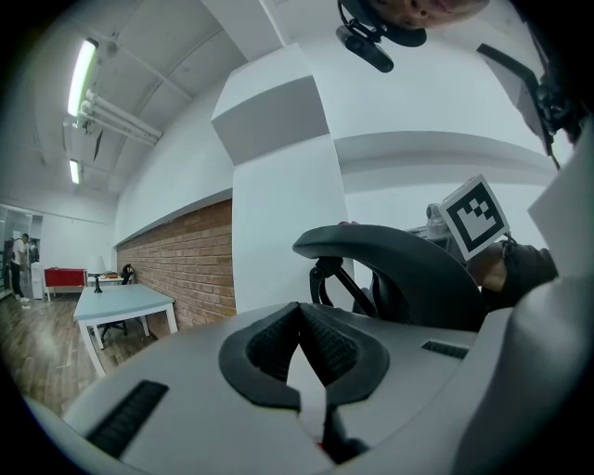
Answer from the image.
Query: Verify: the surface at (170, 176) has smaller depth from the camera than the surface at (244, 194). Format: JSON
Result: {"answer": false}
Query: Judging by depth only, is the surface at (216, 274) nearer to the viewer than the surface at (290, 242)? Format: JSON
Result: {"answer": false}
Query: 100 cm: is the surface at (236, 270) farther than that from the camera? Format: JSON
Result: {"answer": false}
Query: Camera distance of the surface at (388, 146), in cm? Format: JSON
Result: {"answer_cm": 43.5}
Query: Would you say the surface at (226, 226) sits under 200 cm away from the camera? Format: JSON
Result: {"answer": true}
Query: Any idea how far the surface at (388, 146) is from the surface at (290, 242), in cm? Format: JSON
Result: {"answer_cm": 53.8}
